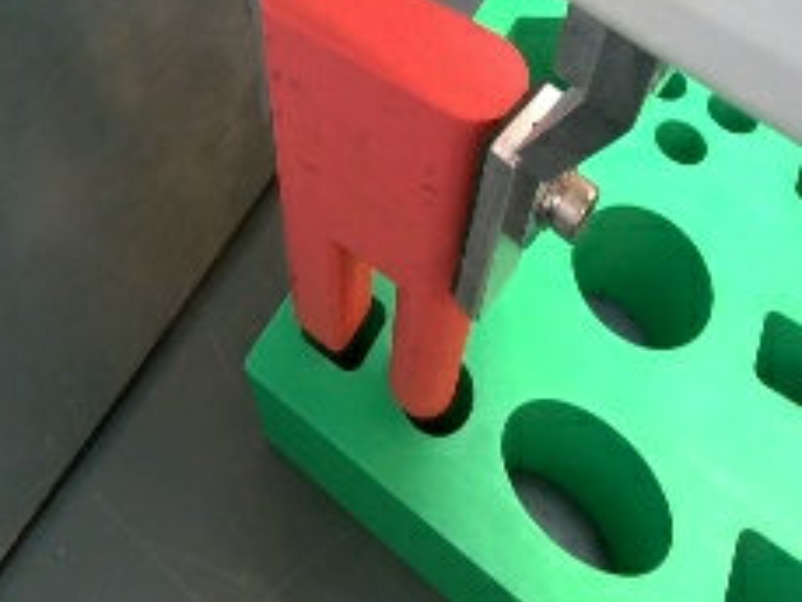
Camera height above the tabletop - 228 millimetres
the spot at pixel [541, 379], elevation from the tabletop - 49 millimetres
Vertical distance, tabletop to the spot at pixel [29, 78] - 83 millimetres
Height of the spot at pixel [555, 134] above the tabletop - 157 millimetres
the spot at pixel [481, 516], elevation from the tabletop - 49 millimetres
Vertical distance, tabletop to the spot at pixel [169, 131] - 45 millimetres
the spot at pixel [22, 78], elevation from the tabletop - 85 millimetres
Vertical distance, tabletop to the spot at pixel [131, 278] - 26 millimetres
